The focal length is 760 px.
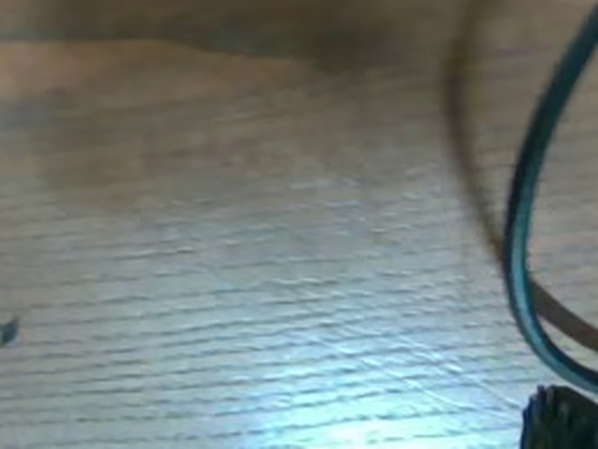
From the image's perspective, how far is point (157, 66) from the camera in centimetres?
16.5

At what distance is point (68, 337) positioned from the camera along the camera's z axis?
0.174m

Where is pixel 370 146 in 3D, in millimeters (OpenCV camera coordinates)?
(15, -17, 169)

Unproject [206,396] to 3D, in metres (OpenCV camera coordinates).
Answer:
(-0.022, 0.040, 0.178)

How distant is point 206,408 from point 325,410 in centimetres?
2.7

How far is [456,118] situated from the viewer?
0.554 ft

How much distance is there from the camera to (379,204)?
172 millimetres

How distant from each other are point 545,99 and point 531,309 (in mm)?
46

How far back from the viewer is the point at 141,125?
6.57 inches

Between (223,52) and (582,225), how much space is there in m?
0.088

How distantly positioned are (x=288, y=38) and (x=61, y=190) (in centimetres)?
6.1

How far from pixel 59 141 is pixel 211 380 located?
0.065 meters

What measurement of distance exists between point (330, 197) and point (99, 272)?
0.182 feet

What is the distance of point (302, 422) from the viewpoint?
0.179 meters

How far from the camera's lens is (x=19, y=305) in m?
0.173

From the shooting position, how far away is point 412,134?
0.169 m

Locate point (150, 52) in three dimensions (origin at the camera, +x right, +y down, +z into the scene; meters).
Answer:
(-0.033, -0.038, 0.164)

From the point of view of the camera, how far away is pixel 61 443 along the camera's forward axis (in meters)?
0.179
